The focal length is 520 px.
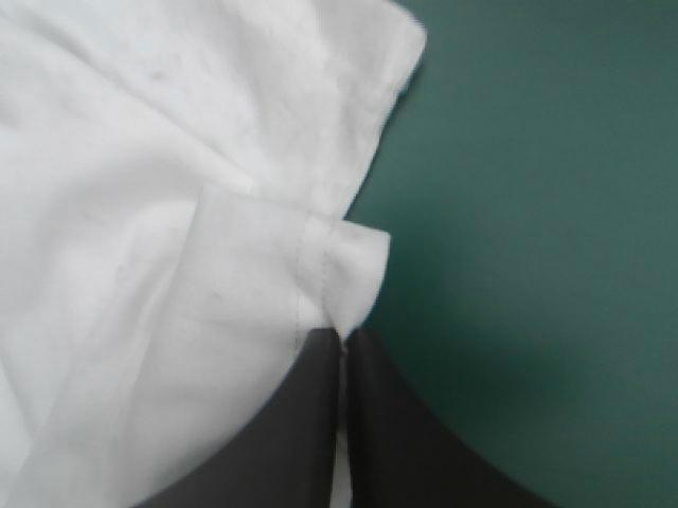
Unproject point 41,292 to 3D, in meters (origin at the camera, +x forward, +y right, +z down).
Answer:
(0.151, -0.084, 0.018)

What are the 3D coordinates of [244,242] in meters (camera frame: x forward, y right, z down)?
(0.139, -0.025, 0.004)

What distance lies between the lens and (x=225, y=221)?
14.0cm

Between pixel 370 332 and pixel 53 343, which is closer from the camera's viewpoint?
pixel 370 332

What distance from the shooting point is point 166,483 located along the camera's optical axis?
140 mm

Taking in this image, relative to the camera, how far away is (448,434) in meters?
0.078

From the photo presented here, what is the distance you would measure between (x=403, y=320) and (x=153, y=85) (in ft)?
0.320

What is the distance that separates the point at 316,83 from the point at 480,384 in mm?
95

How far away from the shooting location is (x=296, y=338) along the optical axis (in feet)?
0.446

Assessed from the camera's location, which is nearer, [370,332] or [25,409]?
[370,332]

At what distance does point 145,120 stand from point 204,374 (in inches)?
2.82

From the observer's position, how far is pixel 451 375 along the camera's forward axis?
0.476 feet

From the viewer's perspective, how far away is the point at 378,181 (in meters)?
0.147

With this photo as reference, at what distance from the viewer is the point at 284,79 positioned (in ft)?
0.481

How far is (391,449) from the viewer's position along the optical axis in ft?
0.239
